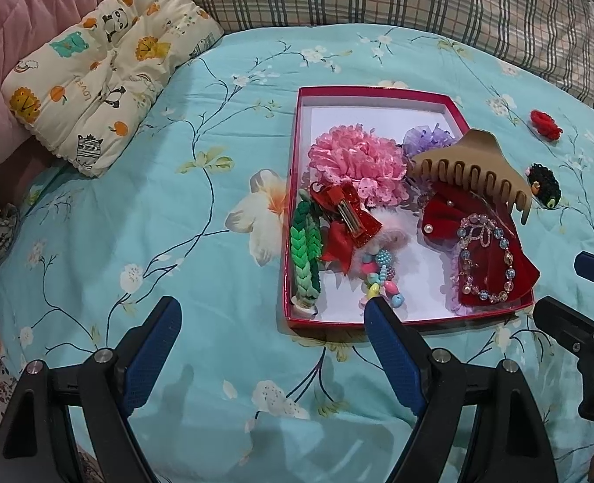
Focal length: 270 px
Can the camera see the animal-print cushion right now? yes
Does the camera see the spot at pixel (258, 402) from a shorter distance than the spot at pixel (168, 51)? yes
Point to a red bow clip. (348, 213)
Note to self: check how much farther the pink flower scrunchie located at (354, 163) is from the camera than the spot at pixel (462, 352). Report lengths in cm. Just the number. 5.0
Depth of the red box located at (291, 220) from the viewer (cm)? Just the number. 21.5
